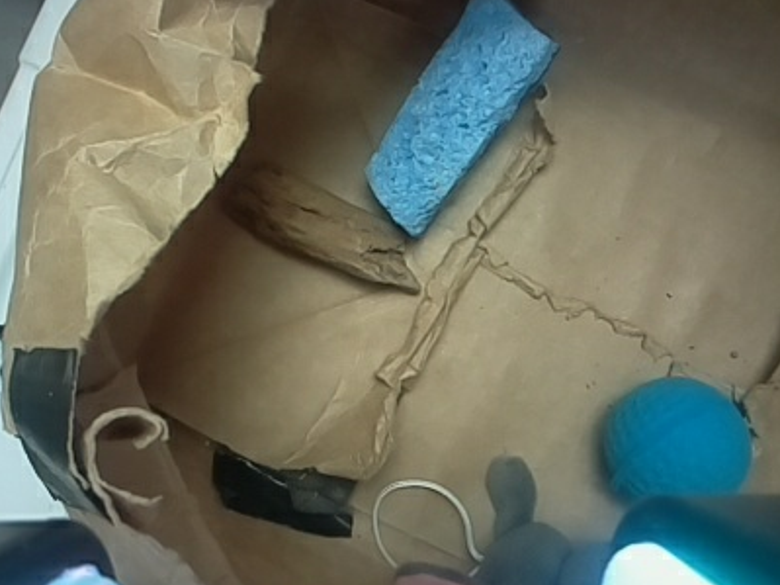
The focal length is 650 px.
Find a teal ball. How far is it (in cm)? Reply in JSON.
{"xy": [677, 439], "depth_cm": 18.3}
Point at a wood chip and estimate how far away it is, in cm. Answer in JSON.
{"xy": [319, 225], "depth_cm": 20.0}
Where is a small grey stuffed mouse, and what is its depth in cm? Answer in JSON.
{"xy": [513, 570], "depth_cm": 18.9}
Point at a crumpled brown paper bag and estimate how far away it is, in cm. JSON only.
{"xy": [161, 90], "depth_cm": 11.5}
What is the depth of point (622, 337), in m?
0.21
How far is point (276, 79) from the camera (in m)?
0.21
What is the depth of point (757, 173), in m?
0.20
